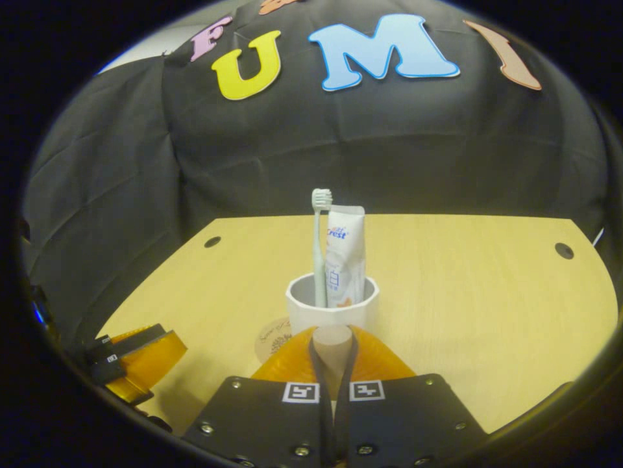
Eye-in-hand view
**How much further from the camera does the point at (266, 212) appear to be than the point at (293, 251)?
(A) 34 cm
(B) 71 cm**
A

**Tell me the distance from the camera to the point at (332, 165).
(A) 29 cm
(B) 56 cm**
B

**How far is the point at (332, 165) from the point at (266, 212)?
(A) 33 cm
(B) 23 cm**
A

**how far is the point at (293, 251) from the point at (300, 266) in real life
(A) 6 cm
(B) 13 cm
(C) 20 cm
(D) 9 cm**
A

